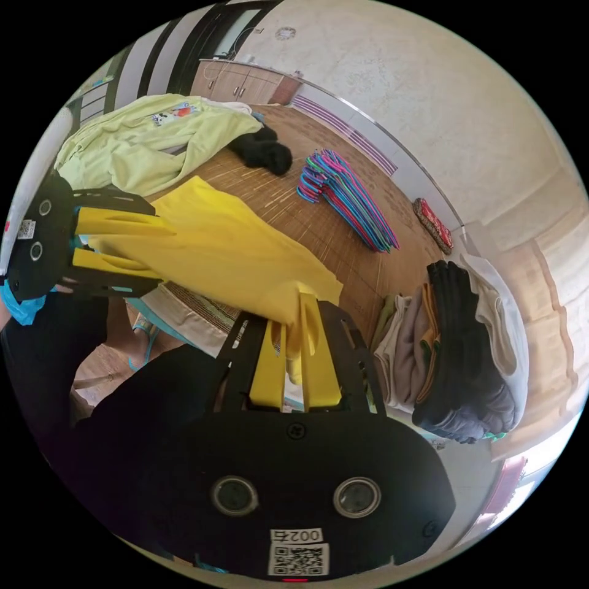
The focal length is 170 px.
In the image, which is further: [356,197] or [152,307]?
[356,197]

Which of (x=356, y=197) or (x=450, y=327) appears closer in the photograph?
(x=450, y=327)

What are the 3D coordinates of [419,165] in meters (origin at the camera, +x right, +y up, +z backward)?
(1.362, 1.460, -1.272)

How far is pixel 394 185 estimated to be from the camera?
1557 millimetres

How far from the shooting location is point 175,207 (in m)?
0.276

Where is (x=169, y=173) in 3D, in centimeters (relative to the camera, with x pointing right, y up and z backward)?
(-31.0, 30.2, -28.1)

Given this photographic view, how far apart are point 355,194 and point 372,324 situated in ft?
1.383

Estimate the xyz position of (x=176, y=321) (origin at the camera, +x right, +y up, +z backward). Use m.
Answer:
(-0.190, -0.037, -0.232)

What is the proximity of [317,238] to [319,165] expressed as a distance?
220mm

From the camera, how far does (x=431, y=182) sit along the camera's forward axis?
4.360 feet

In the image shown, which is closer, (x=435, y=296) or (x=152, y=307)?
(x=152, y=307)

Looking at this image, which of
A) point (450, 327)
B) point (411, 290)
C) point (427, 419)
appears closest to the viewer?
point (427, 419)

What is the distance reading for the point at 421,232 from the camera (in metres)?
1.300

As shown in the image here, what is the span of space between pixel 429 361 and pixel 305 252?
36.1cm

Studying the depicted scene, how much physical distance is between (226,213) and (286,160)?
361mm

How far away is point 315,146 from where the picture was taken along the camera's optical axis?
85.8cm

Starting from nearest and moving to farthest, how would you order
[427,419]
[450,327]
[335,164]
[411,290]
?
1. [427,419]
2. [450,327]
3. [335,164]
4. [411,290]

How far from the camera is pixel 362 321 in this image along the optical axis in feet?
1.523

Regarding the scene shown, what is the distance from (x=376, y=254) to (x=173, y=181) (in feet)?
2.384

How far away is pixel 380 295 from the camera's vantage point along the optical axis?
0.558 metres

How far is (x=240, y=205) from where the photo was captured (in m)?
0.350

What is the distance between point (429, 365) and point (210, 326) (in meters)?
0.411

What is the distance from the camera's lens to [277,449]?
0.130ft
